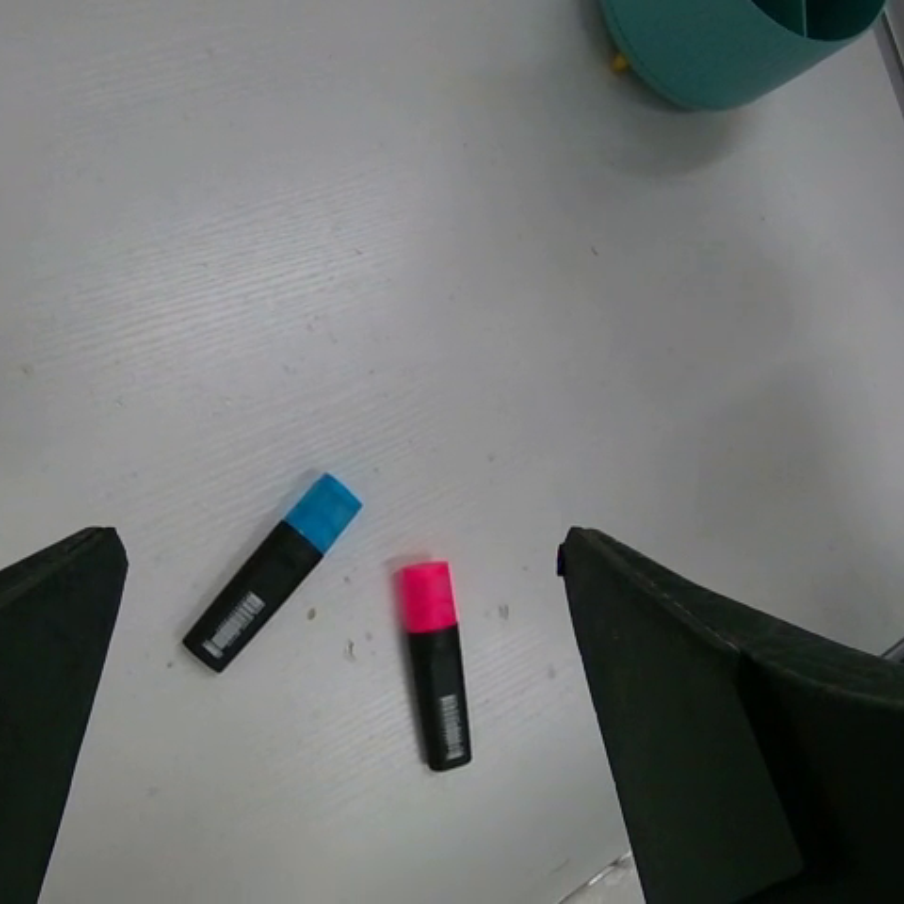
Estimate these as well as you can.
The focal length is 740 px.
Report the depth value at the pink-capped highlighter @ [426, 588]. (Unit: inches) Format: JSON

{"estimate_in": 14.6}

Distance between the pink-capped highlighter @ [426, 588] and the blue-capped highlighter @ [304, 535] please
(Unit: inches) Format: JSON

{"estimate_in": 2.8}

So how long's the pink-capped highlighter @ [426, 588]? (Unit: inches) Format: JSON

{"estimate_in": 4.1}

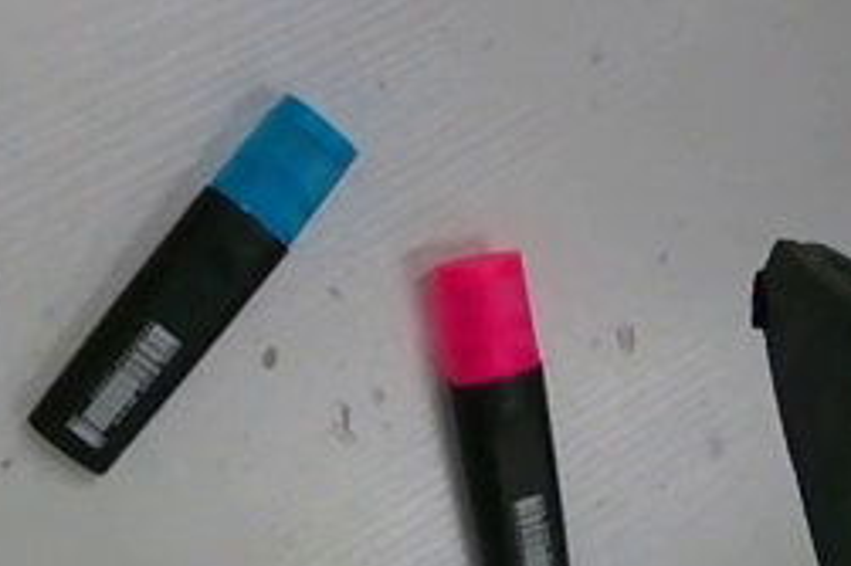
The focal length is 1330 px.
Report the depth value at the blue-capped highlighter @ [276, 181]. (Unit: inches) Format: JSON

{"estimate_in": 13.3}

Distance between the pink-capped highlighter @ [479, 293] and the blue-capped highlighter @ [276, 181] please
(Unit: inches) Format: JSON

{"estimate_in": 2.6}

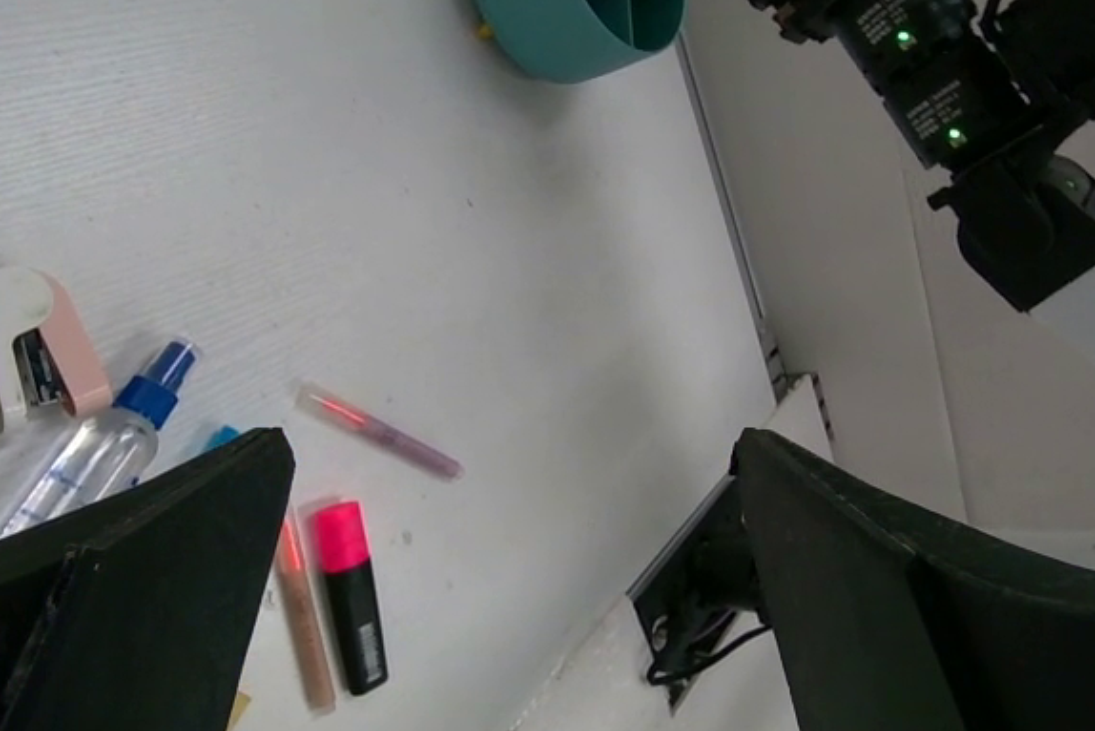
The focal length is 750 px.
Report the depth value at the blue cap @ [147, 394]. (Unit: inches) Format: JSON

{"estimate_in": 12.8}

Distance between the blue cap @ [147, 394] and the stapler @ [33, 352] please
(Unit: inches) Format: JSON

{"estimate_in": 1.8}

